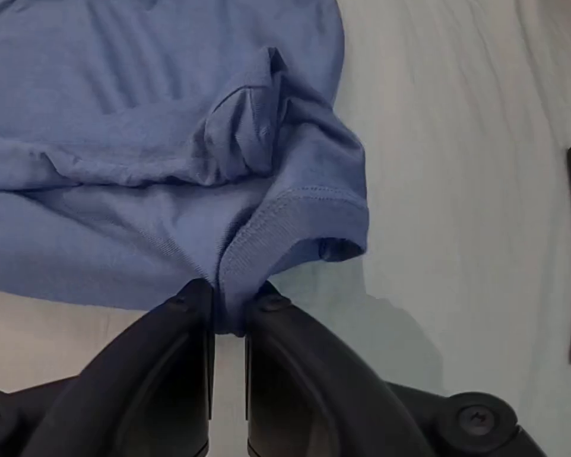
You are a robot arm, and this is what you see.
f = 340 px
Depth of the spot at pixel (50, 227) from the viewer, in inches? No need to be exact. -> around 6 inches
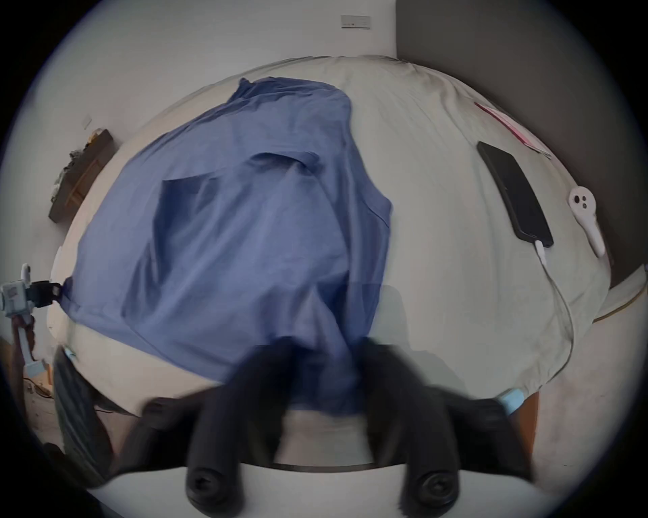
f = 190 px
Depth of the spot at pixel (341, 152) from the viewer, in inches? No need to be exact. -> around 7 inches
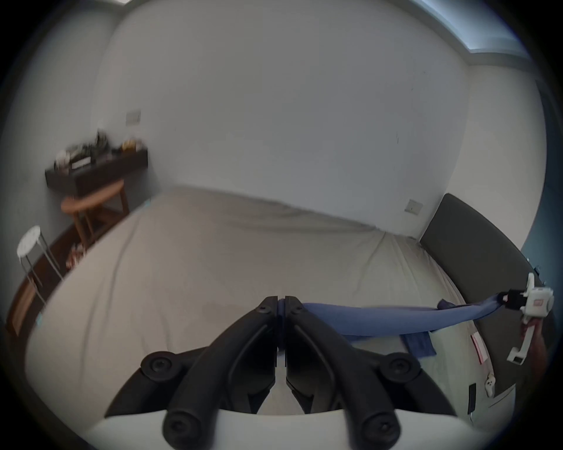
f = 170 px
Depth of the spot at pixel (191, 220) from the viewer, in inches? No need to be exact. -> around 27 inches
